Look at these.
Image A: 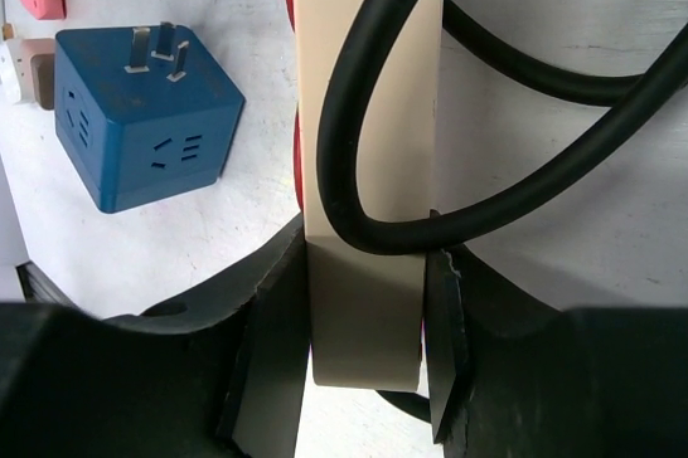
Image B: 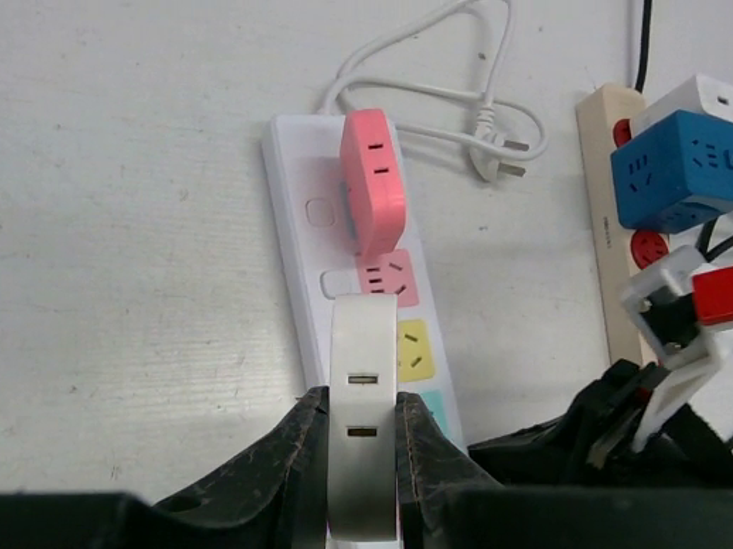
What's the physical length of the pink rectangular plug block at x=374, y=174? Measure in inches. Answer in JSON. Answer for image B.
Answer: {"value_in": 2.7}
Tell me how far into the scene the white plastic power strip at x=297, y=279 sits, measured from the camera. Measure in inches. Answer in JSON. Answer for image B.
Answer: {"value_in": 11.7}
